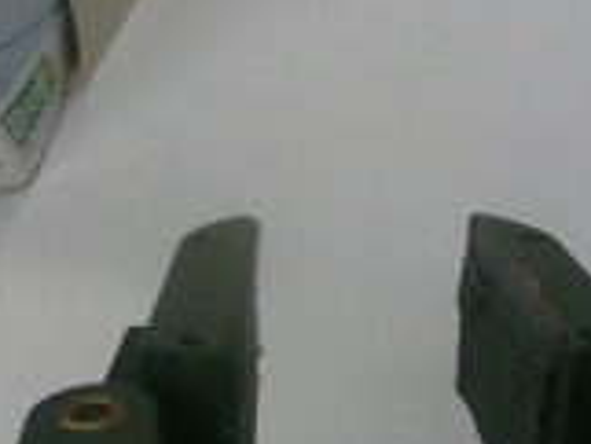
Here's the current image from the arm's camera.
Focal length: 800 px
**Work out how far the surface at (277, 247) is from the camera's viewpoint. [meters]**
0.231 meters

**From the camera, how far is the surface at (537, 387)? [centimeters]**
7.6 centimeters

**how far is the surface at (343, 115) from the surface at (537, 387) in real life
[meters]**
0.196 meters

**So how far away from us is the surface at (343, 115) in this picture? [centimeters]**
26.5 centimeters

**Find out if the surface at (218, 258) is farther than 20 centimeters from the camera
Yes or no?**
no

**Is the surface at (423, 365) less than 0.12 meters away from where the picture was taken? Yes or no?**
no

